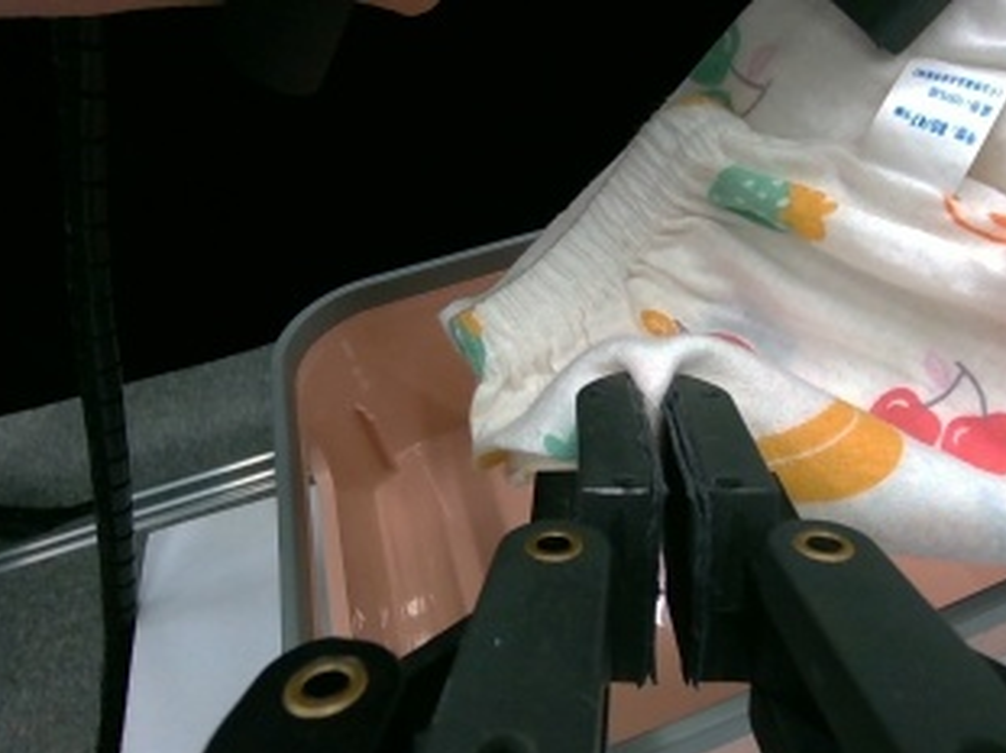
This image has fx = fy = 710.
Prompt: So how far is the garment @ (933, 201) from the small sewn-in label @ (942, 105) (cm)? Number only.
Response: 2.6

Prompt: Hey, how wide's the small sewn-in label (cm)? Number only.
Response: 2.3

